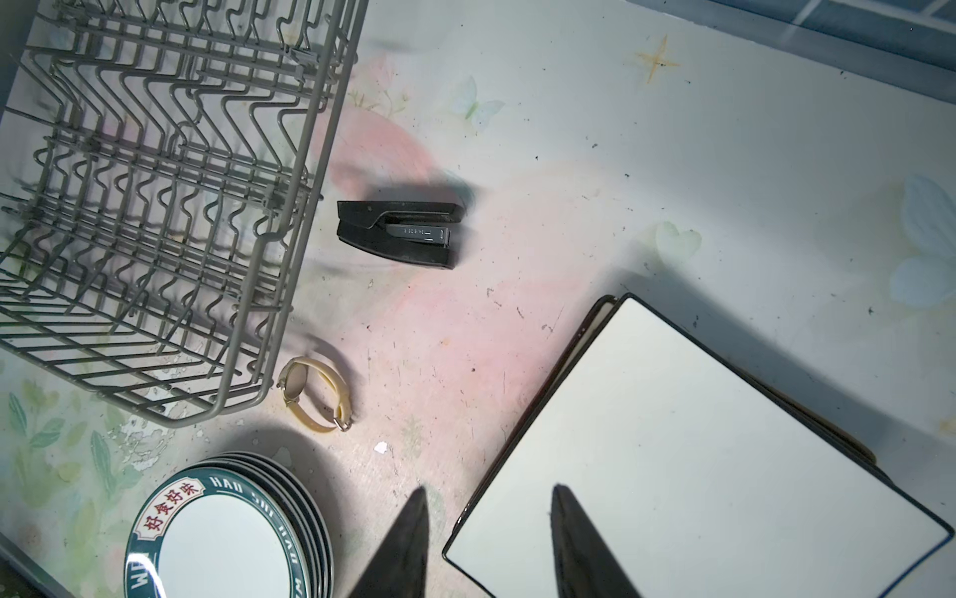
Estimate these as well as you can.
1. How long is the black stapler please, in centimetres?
9.3 centimeters
